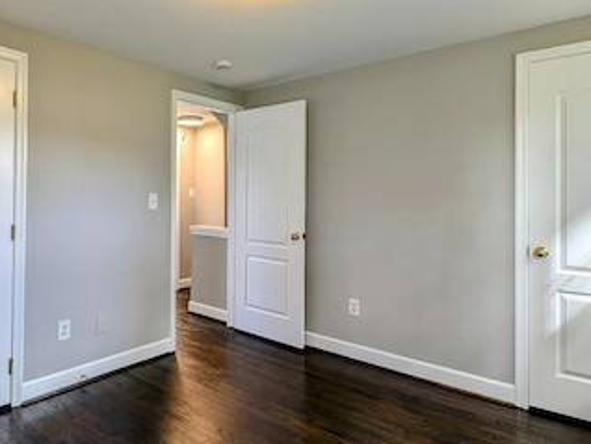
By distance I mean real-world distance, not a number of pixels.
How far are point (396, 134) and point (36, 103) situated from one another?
2.43 m

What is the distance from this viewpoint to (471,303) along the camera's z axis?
3.16 metres

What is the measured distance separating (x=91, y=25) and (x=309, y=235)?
2273mm

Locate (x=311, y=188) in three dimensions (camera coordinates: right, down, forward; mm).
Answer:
(93, -294, 3846)

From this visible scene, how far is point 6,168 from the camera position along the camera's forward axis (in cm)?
244

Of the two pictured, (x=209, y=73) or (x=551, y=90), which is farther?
(x=209, y=73)

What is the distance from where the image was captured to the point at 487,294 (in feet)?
10.2

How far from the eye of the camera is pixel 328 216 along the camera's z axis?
3769mm

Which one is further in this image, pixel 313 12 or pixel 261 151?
pixel 261 151

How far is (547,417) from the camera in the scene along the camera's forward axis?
2916 millimetres

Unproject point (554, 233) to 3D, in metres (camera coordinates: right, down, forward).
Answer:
(1.43, 0.04, 2.85)

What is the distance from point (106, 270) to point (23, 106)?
1220 mm

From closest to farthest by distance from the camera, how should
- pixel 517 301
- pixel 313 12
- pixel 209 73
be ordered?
1. pixel 313 12
2. pixel 517 301
3. pixel 209 73

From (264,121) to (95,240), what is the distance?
1752 millimetres

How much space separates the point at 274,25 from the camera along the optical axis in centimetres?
265

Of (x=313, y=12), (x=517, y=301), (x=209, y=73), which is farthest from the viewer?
(x=209, y=73)

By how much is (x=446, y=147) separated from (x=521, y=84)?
555mm

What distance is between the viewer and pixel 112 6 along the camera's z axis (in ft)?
7.37

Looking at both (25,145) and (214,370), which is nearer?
(25,145)

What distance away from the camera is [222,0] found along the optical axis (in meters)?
2.26

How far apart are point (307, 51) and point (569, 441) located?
2.70 metres

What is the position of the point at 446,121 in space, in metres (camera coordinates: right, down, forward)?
(0.97, -0.68, 3.18)

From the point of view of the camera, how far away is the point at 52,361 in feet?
9.15
